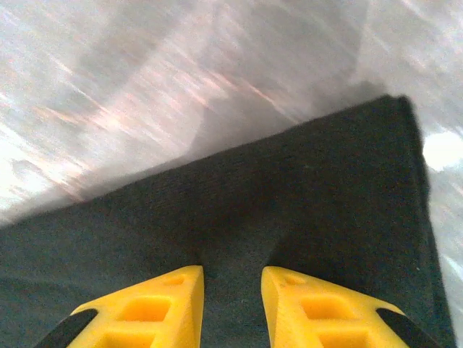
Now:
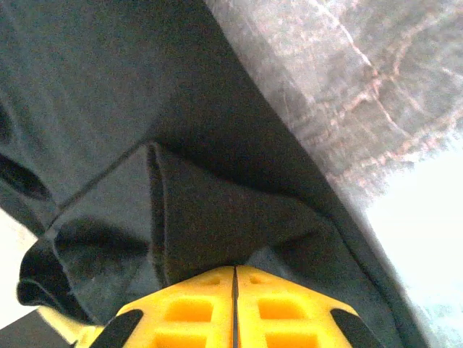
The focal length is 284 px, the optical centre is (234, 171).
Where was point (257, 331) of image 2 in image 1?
on the gripper
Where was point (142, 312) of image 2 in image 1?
on the gripper
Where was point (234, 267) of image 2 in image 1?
on the gripper
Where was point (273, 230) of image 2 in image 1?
moved
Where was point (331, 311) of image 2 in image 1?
on the gripper
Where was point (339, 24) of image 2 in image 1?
out of view
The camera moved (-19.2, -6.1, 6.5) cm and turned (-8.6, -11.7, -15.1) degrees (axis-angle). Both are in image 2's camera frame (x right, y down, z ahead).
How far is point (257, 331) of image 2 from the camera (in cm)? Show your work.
Match in image 1: it moves with the camera, so can't triangulate
Depth by eye ≈ 5.6 cm
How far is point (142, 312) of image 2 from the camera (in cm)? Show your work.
Match in image 1: it moves with the camera, so can't triangulate
Depth by eye ≈ 6.2 cm
